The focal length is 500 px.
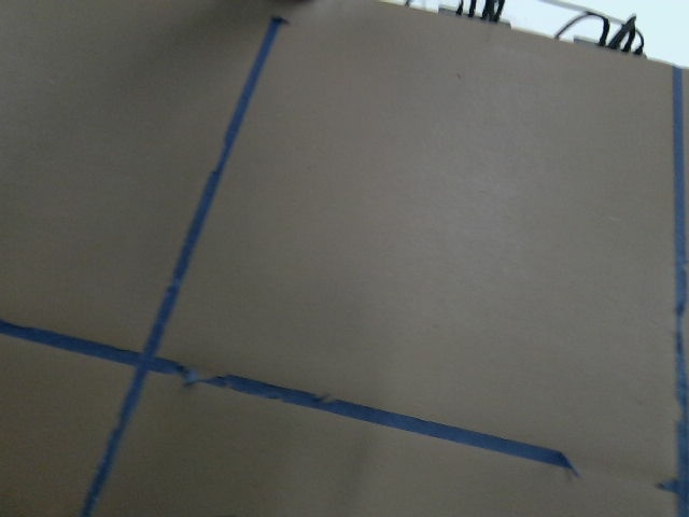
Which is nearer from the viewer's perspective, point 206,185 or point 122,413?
point 122,413

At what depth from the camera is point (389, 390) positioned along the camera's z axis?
14.30 inches

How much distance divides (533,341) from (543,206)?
0.121m

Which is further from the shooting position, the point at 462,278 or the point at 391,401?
the point at 462,278

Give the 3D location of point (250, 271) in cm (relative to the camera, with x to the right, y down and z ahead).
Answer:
(-7.5, 1.2, 38.9)

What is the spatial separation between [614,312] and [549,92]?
21.9 cm

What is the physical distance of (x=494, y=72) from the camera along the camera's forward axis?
0.481 meters

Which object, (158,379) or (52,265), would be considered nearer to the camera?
(158,379)

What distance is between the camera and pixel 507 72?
0.482 meters

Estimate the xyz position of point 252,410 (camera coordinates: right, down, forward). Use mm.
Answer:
(-66, 109, 351)

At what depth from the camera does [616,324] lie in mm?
394

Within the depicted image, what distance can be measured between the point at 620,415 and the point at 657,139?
0.263 metres

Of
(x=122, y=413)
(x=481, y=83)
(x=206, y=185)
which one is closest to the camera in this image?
(x=122, y=413)

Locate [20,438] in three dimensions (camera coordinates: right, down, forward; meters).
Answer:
(-0.219, 0.123, 0.334)

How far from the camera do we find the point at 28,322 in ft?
1.189

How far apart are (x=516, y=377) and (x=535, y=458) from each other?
0.057 meters

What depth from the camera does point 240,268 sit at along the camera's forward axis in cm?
38.9

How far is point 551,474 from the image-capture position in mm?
349

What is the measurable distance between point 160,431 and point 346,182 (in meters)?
0.238

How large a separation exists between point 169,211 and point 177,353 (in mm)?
116

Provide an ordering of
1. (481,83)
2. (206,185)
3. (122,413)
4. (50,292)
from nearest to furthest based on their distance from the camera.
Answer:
(122,413)
(50,292)
(206,185)
(481,83)

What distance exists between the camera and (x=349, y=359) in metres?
0.369

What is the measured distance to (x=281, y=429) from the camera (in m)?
0.348
